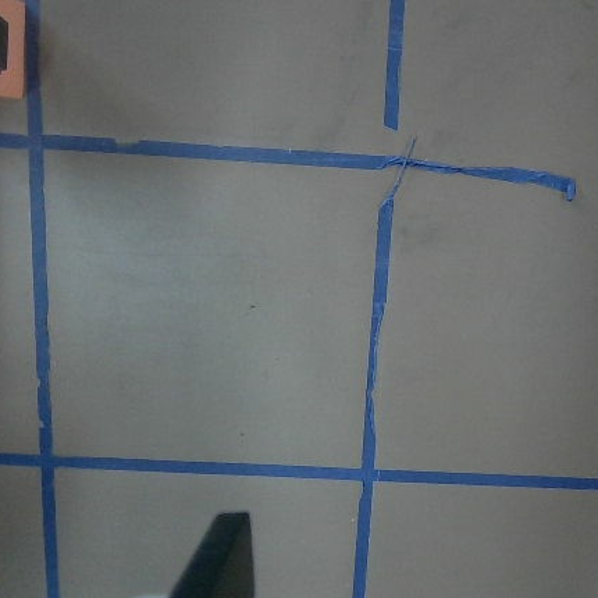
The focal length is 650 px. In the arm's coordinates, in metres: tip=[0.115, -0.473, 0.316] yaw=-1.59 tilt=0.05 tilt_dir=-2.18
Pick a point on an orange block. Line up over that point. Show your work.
Orange block: pixel (9, 84)
Going straight down, the gripper lands at: (397, 312)
Gap right in the picture ≈ -0.245 m
Gap up in the picture ≈ 0.160 m
Picture right, in the arm's axes = (cos(yaw), sin(yaw)) = (cos(-1.59), sin(-1.59)) = (-0.019, -1.000)
Picture up, in the arm's axes = (-sin(yaw), cos(yaw)) = (1.000, -0.019)
Move = gap right · picture right + gap up · picture up = -0.245 · (-0.019, -1.000) + 0.160 · (1.000, -0.019) = (0.165, 0.242) m
Target = tip + move = (0.115, -0.473) + (0.165, 0.242) = (0.280, -0.231) m
Length of the move = √(0.165² + 0.242²) = 0.293 m
Lined up already (within 0.02 m)? 0.293 ≥ 0.02, so no
